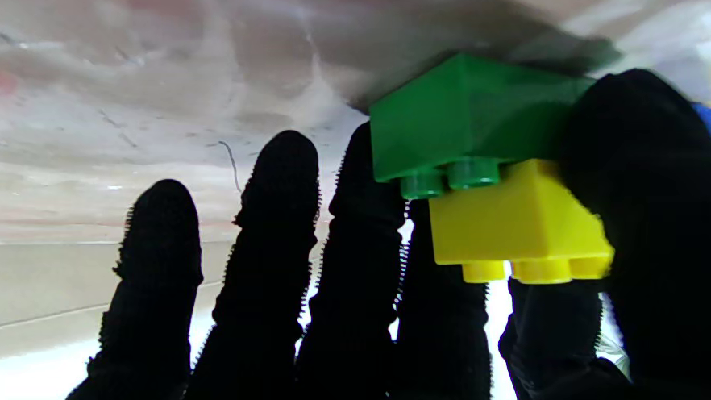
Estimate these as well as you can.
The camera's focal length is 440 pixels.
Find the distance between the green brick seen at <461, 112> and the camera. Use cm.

The camera is 8 centimetres from the green brick seen at <461, 112>.

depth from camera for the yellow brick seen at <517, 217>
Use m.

Roughly 0.08 metres.

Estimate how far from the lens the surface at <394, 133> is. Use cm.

Around 10 centimetres.

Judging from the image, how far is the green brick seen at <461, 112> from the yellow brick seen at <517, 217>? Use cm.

About 2 centimetres, straight-line.

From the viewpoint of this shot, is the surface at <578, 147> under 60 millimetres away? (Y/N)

N

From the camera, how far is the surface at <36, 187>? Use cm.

Its depth is about 17 centimetres.

